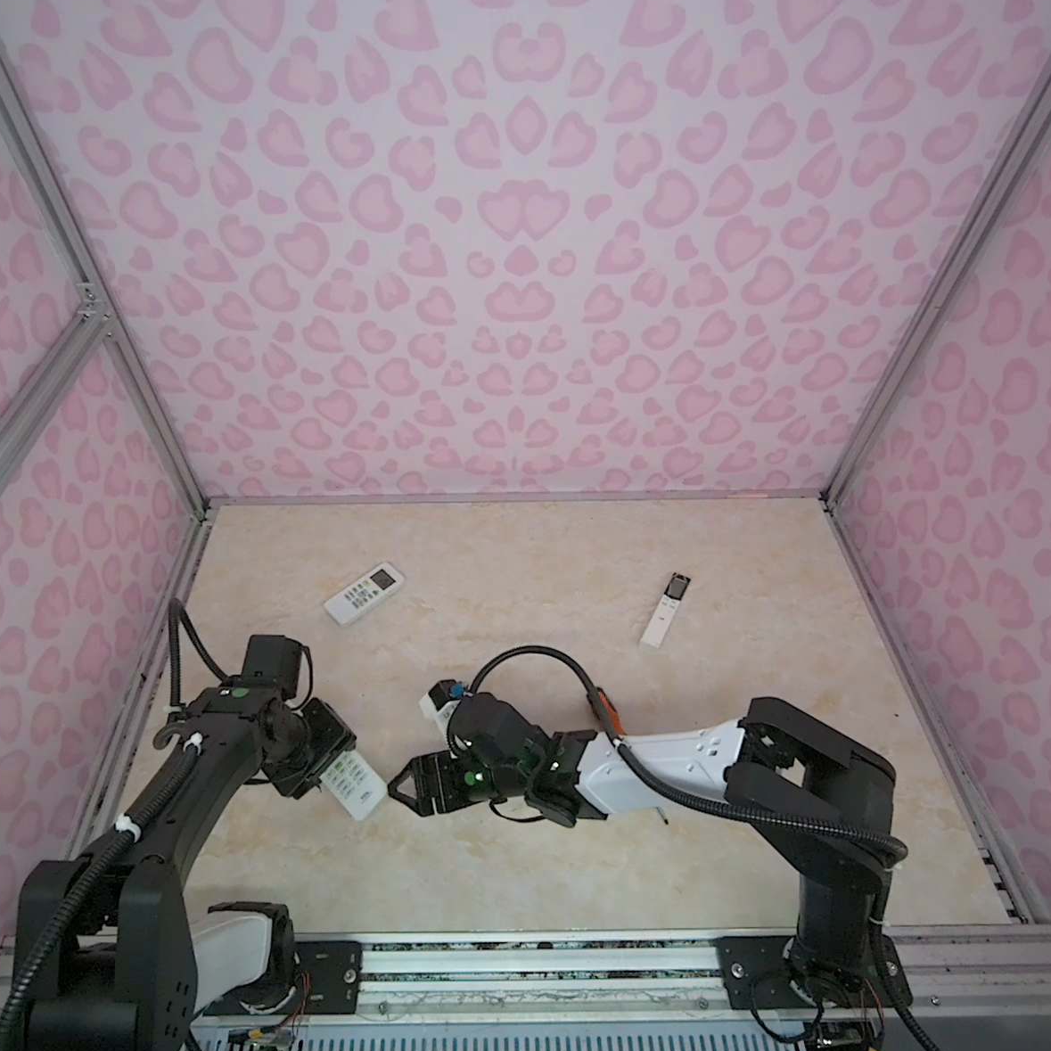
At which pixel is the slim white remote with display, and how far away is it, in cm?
(669, 603), 106.0 cm
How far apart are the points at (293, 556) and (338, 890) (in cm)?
54.9
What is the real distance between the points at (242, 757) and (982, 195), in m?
1.104
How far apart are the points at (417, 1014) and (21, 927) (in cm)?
46.9
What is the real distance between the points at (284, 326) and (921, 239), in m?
0.906
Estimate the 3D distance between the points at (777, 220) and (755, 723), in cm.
72.4
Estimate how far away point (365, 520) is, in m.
1.204
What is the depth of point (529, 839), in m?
0.847
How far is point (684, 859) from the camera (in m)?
0.836
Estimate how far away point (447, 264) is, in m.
0.941
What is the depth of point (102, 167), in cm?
83.1
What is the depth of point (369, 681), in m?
0.994
